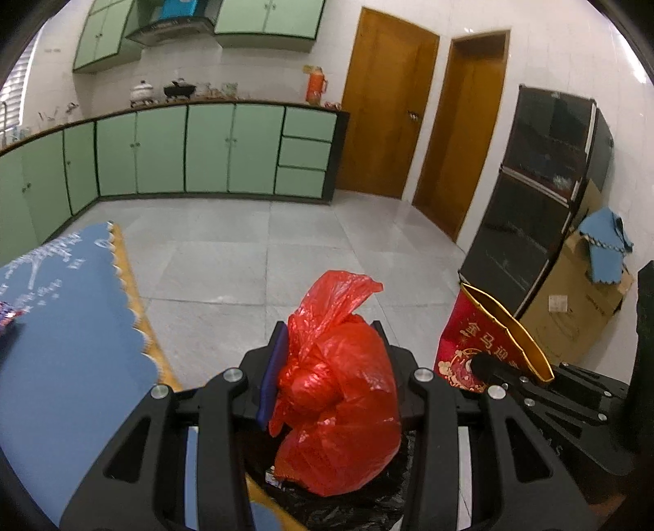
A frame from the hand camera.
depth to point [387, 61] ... 1789 mm
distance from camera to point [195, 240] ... 1253 mm
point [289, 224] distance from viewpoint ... 1605 mm
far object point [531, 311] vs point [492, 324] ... Point [531, 311]
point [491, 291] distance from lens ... 1113 mm
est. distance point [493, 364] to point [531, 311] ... 1089 mm
